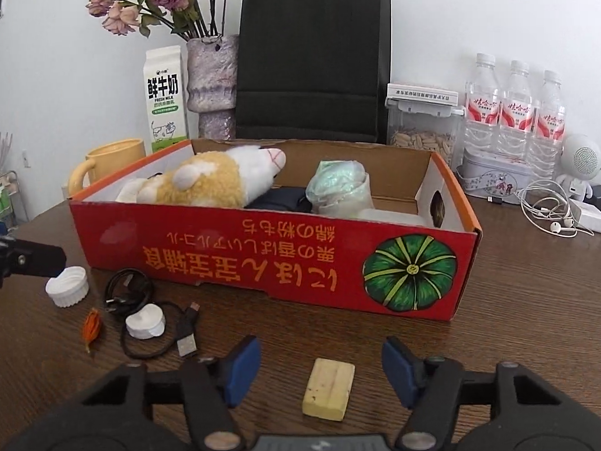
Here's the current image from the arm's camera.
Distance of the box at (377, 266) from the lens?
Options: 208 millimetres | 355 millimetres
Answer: 208 millimetres
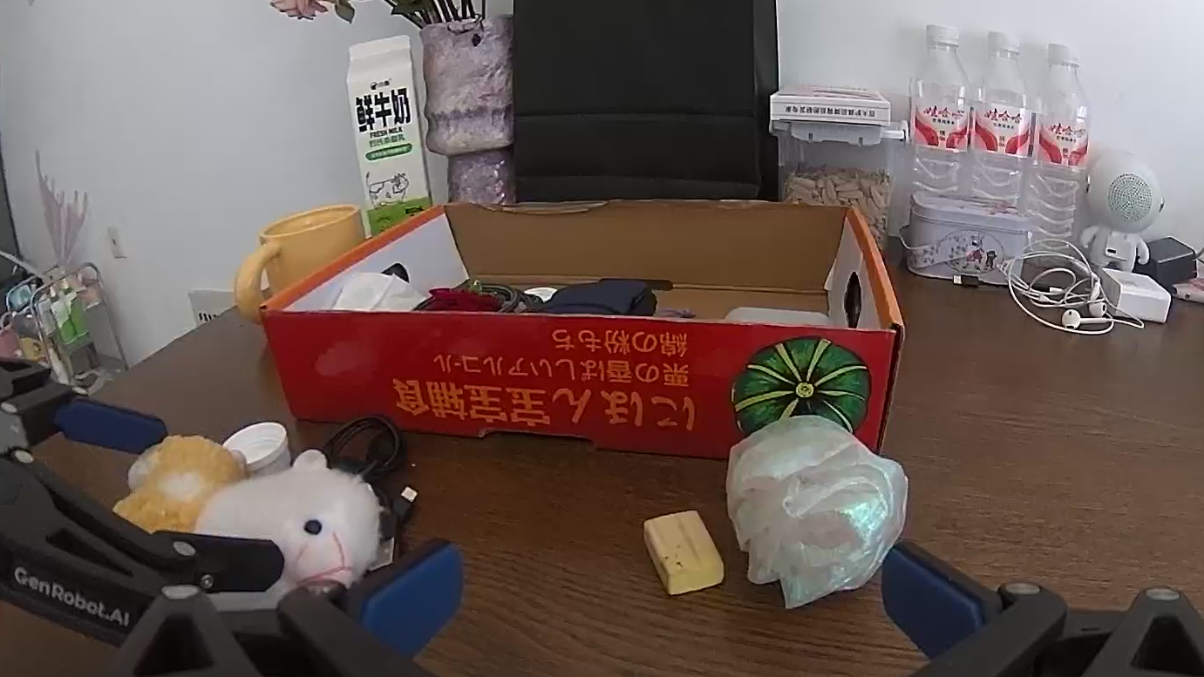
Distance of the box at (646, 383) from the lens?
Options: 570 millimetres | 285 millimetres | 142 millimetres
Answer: 285 millimetres
